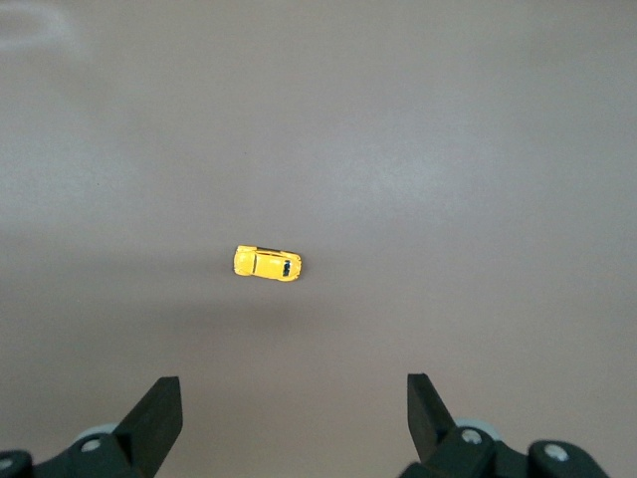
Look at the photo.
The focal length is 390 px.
With the gripper opened to 3 centimeters, will the small yellow car fit between the fingers?
=> No
Longest visible extent of the small yellow car? Roughly is fine.
=> Approximately 10 centimeters
